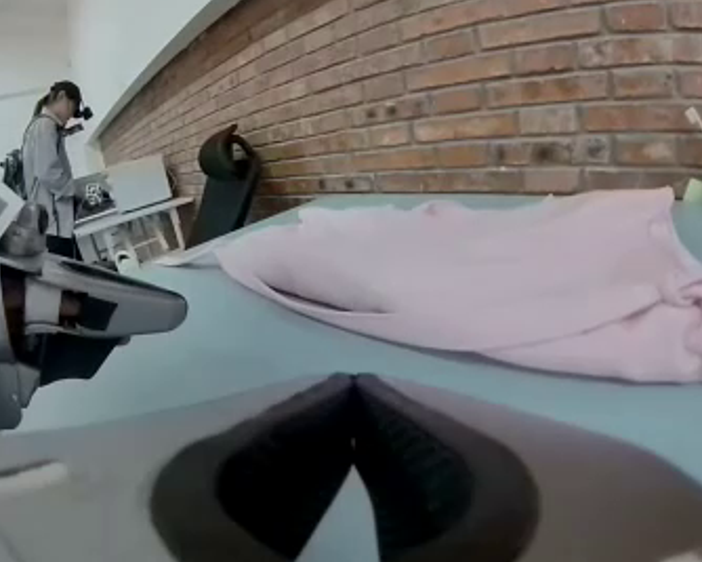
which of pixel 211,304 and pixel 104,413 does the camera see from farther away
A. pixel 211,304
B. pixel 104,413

A.

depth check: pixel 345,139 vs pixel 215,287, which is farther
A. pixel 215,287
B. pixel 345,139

B.

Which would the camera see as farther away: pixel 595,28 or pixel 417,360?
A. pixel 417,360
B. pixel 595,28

B.

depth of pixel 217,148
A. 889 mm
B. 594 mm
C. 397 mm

A.

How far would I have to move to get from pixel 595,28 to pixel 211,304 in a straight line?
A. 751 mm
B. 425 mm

A.

